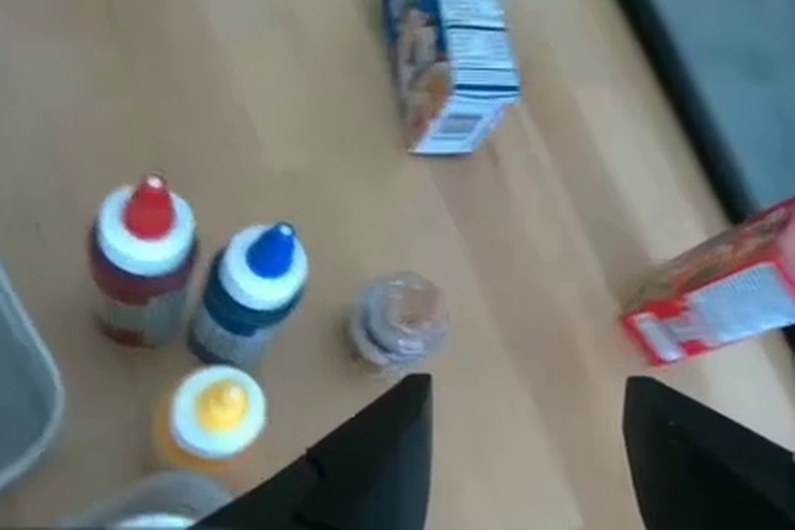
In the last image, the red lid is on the left.
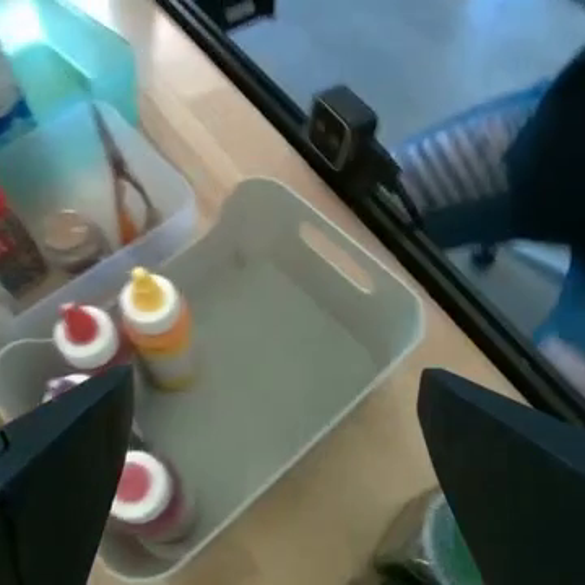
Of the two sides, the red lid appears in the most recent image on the left.
